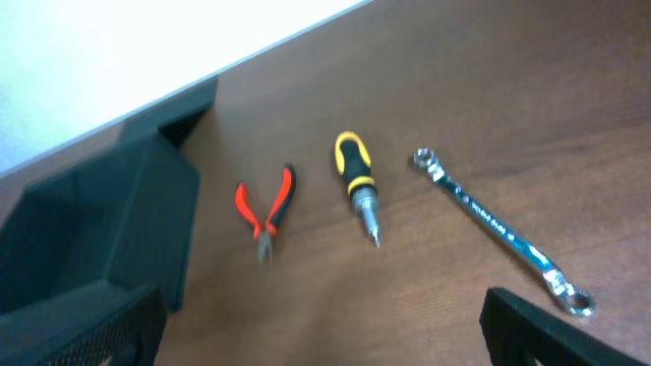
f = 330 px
The separation between the fingertips and the wrench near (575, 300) measures 186 millimeters.
The separation between the fingertips and the orange-handled pliers measures 225 millimeters.
The separation between the fingertips and the screwdriver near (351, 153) measures 221 millimeters.
